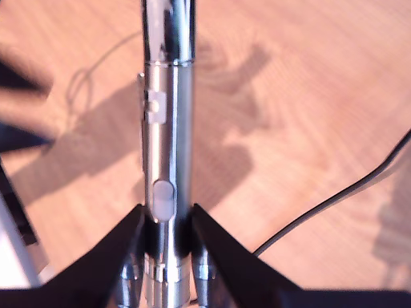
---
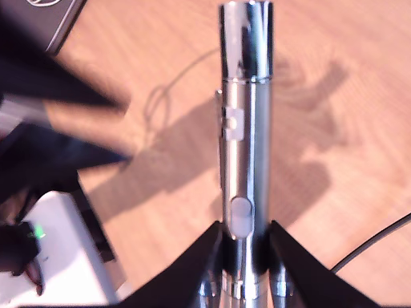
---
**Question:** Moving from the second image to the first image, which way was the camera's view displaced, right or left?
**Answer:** right

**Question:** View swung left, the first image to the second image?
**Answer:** yes

